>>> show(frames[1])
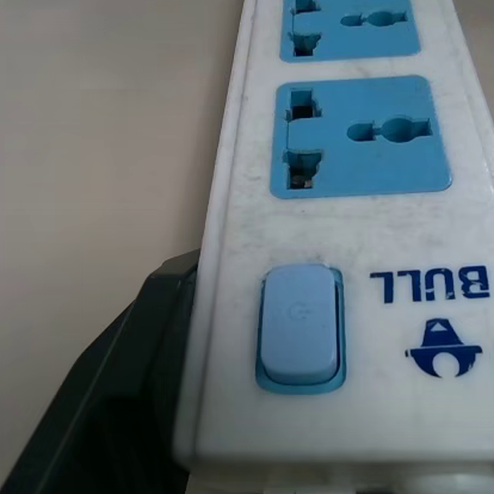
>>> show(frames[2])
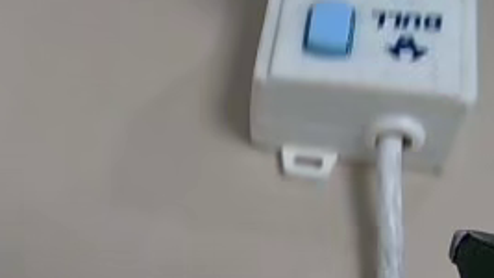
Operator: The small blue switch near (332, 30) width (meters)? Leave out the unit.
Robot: 0.013
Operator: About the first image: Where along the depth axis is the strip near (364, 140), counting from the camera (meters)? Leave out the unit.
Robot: 0.095
